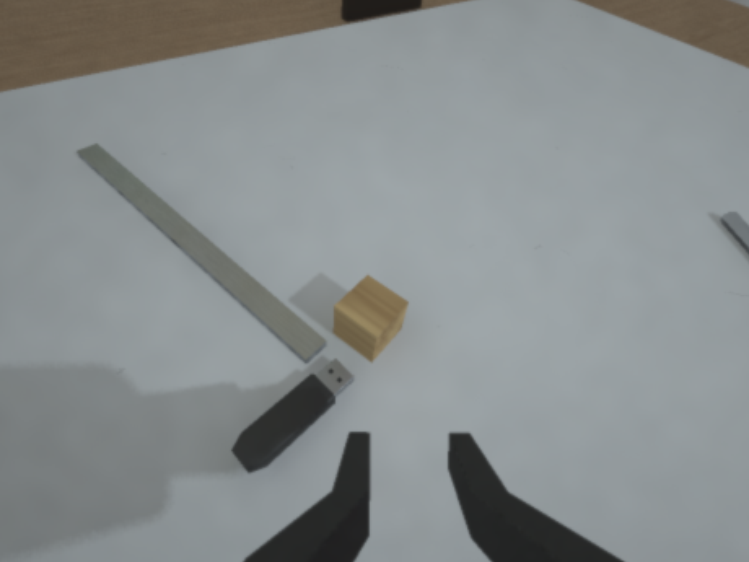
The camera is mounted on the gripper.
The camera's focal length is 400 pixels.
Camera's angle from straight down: 38°
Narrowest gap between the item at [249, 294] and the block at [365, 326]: 7 millimeters
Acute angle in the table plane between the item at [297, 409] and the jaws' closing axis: 46°
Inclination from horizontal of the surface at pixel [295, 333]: 0°
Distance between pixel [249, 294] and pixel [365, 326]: 64 millimeters
